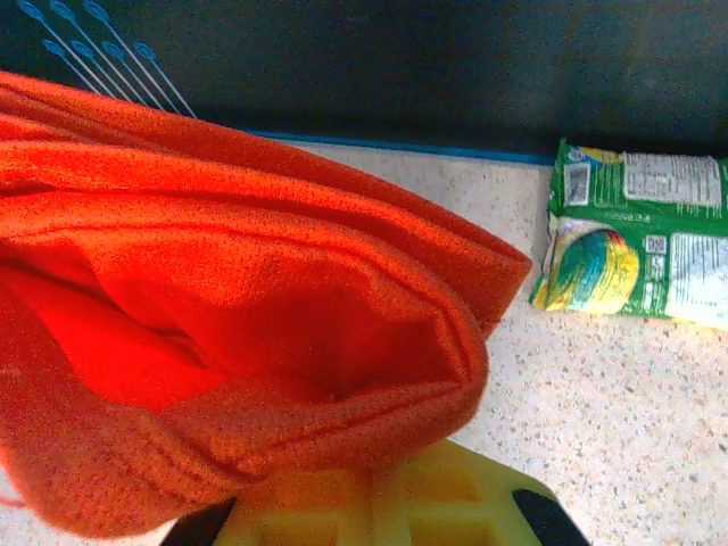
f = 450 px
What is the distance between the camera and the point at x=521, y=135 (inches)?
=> 14.1 inches
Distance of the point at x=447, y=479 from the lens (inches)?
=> 2.8 inches
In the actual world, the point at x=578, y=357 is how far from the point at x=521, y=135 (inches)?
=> 7.1 inches
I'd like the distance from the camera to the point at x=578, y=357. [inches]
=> 12.0 inches
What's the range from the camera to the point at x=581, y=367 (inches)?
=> 11.9 inches
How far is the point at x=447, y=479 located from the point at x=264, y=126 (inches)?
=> 17.0 inches
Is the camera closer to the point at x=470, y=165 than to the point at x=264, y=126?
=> yes
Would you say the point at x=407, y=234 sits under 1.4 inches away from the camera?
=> no
